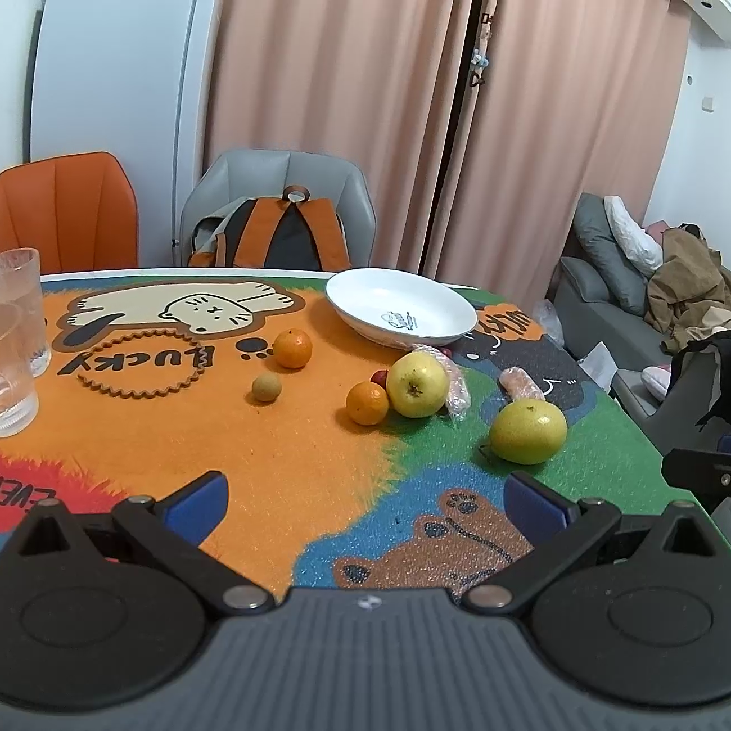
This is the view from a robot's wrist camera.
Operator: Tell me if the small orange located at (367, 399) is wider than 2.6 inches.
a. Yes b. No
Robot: b
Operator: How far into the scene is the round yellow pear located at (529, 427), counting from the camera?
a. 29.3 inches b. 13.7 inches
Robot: b
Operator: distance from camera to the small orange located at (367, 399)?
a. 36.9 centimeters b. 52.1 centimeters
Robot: a
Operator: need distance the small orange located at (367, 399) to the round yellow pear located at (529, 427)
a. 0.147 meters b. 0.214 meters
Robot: a
